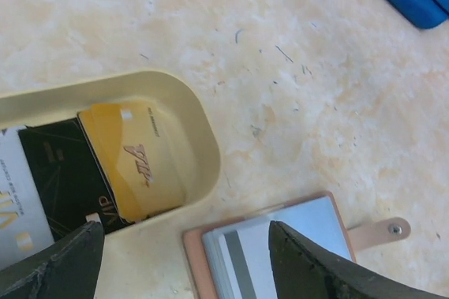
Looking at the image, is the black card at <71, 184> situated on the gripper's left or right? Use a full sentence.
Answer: The lateral correction needed for the black card at <71, 184> is to the left.
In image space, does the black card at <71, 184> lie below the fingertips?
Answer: No.
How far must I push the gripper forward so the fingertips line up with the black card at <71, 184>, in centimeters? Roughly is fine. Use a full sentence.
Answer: Looking down the gripper's axis, the fingertips are behind the black card at <71, 184> by 7 cm.
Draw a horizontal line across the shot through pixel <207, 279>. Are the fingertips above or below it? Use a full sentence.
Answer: In the shot, the fingertips are above pixel <207, 279>.
